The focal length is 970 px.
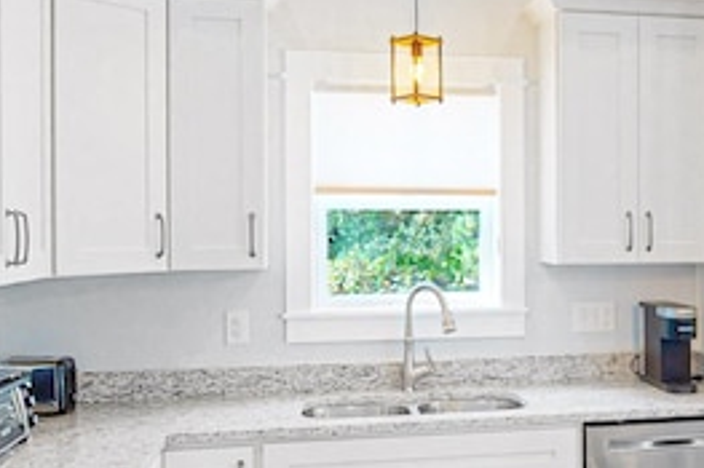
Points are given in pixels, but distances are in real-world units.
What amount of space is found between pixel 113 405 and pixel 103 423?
385mm

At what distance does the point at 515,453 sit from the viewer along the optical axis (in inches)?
124

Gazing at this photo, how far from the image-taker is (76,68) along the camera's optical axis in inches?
126

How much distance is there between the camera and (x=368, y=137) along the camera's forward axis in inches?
151

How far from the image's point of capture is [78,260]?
3209mm

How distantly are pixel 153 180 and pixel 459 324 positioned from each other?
4.08 feet

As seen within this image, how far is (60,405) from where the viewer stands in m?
3.50

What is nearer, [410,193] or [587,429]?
[587,429]

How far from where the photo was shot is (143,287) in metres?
3.75

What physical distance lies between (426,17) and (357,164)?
636 mm

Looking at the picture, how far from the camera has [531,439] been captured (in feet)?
10.4

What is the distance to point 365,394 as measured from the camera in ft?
12.3

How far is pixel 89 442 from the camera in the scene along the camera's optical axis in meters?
3.01

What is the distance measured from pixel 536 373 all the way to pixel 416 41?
5.04 ft

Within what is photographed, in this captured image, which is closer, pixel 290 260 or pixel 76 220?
pixel 76 220

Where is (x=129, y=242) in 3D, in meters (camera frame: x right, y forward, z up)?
(-0.69, 3.34, -0.02)

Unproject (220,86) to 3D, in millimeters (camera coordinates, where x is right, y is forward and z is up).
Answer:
(-428, 3458, 505)

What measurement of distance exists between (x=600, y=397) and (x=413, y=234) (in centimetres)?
100

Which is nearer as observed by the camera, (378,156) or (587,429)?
(587,429)

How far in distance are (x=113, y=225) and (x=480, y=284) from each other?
140 cm

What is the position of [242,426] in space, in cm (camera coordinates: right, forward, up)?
(-32, 316, -60)
